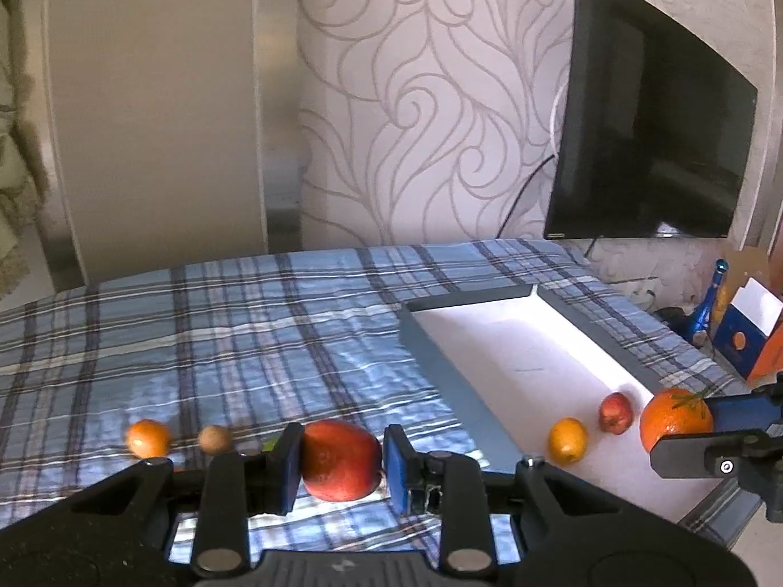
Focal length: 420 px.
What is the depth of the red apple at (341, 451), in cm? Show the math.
Real size ≈ 2.8 cm
Opposite edges: (341, 420), (341, 501)
Apparent size = 501 - 420 = 81 px
Depth = focal length * real size / apparent size = 420 * 2.8 / 81 = 14.5 cm
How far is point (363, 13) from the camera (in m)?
0.495
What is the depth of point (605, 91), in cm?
56.6
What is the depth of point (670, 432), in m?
0.137
